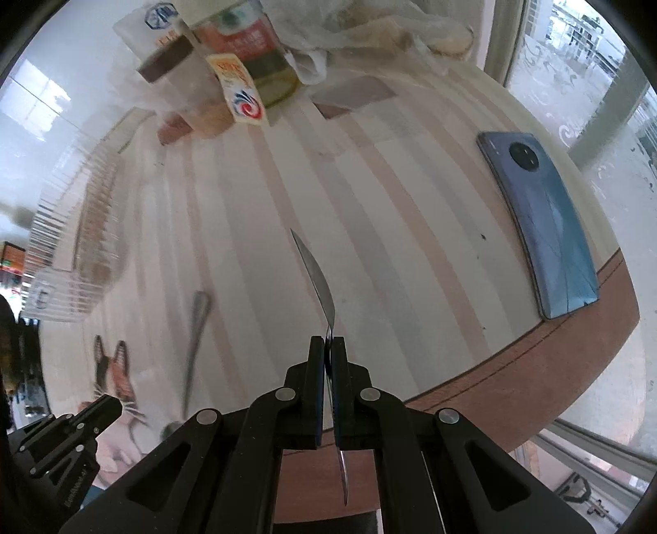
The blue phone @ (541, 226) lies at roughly 13.3 cm from the camera.
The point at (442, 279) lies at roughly 15.2 cm from the camera.
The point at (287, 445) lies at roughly 6.3 cm from the camera.
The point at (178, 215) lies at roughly 21.5 cm from the camera.
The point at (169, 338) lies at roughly 18.9 cm from the camera.
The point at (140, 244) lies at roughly 22.3 cm from the camera.
